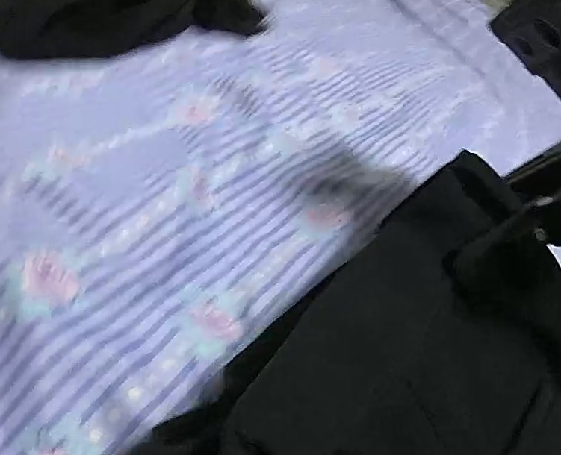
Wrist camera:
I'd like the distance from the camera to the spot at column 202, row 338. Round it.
0.15 m
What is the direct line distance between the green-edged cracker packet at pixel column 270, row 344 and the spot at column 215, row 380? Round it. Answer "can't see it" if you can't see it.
can't see it
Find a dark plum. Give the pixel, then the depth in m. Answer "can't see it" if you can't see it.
can't see it
